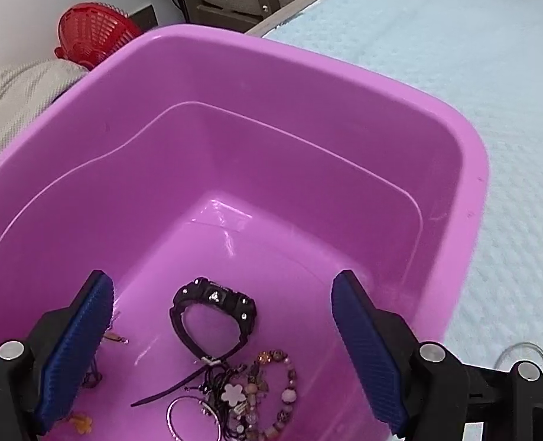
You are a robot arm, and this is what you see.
### camera to point (110,179) distance pls
Give it in cm.
26.3 cm

### Camera-to-point (127,108) range (cm)?
24.7 cm

### Distance from camera to point (255,43): does it exceed 15 cm?
yes

### I'd like the distance from the camera to point (61,164). Give it in cm.
21.9 cm

### From this vantage point, how far off is point (331,208) (cm)?
28.3 cm

### Estimate the distance that separates point (331,208) and point (127,108). Give it in cm.
17.4 cm

### Depth reading at point (484,165) (cm)?
15.1 cm

